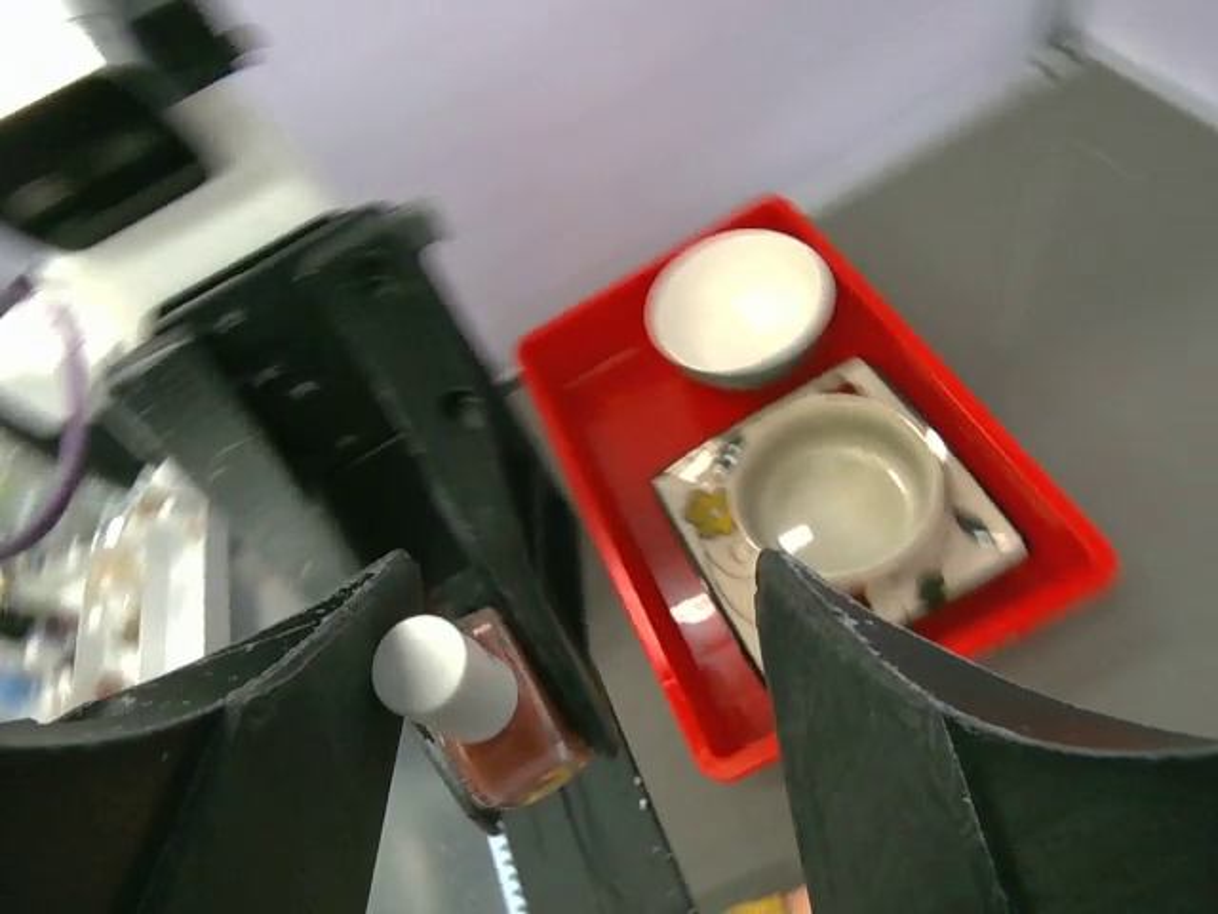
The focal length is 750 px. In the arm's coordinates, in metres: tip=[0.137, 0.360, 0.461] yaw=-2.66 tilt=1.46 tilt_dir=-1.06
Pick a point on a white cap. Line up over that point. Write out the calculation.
White cap: pixel (438, 676)
Going straight down, the gripper lands at: (785, 837)
Gap right in the picture ≈ -0.016 m
Gap up in the picture ≈ -0.029 m, after correcting for the viewing angle (in raw pixels, the point is above the landing spot)
Picture right, in the arm's axes = (cos(yaw), sin(yaw)) = (cos(-2.66), sin(-2.66)) = (-0.886, -0.463)
Picture up, in the arm's axes = (-sin(yaw), cos(yaw)) = (0.463, -0.886)
Move = gap right × picture right + gap up × picture up = -0.016 × (-0.886, -0.463) + (-0.029) × (0.463, -0.886) = (0.001, 0.033) m
Target = tip + move = (0.137, 0.360) + (0.001, 0.033) = (0.138, 0.393) m
Length of the move = √(0.001² + 0.033²) = 0.033 m
Lined up before moving (within 0.02 m)? 0.033 ≥ 0.02, so no
